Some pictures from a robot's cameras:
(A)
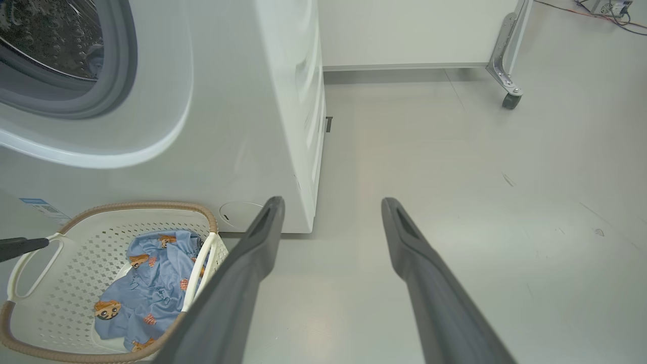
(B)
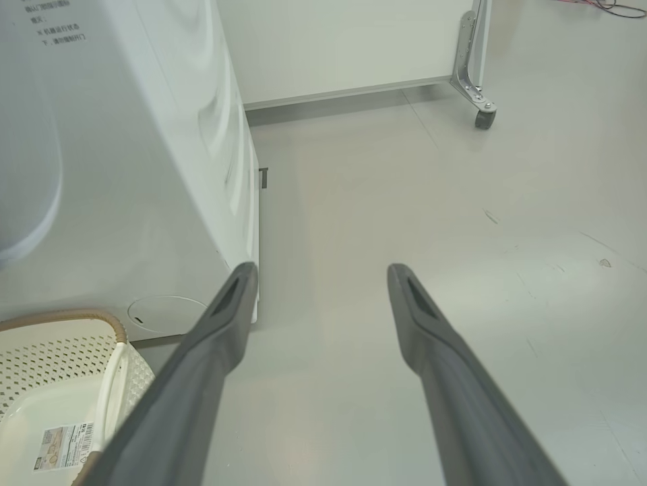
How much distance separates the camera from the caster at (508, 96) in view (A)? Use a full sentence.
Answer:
Along the camera's viewing axis, the caster at (508, 96) in view (A) is 71 centimetres out.
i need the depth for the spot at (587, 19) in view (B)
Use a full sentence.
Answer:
Seen from the camera, the spot at (587, 19) in view (B) lies at a depth of 128 centimetres.
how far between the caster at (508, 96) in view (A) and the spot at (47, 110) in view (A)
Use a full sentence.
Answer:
The Euclidean distance from the caster at (508, 96) in view (A) to the spot at (47, 110) in view (A) measures 99 centimetres.
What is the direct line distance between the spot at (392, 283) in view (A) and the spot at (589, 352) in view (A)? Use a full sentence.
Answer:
The spot at (392, 283) in view (A) and the spot at (589, 352) in view (A) sit about 29 centimetres from each other.
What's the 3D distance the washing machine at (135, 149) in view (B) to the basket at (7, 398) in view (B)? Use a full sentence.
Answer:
The direct distance between the washing machine at (135, 149) in view (B) and the basket at (7, 398) in view (B) works out to 44 centimetres.
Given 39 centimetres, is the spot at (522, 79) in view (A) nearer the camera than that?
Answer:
No
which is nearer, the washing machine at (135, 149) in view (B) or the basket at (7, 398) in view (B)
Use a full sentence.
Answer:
For the washing machine at (135, 149) in view (B) versus the basket at (7, 398) in view (B), closer to the camera is the washing machine.
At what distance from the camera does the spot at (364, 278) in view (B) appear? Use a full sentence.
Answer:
The depth of the spot at (364, 278) in view (B) is 55 centimetres.
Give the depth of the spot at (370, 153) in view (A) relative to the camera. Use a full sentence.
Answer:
The photo places the spot at (370, 153) in view (A) at a depth of 63 centimetres.
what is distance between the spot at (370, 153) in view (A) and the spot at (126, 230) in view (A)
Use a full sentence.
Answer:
The estimated distance from the spot at (126, 230) in view (A) to the spot at (370, 153) in view (A) is 54 centimetres.
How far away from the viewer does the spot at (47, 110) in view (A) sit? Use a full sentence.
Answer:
Along the camera's viewing axis, the spot at (47, 110) in view (A) is 29 centimetres out.
